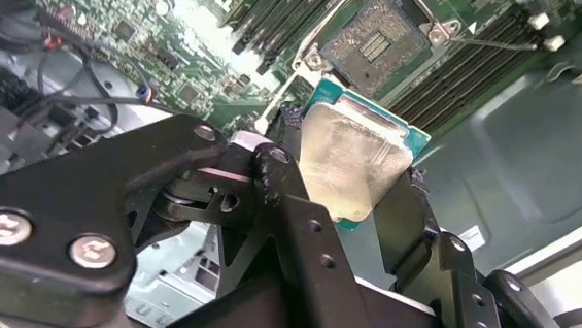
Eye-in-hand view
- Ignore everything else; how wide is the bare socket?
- 5.7 cm.
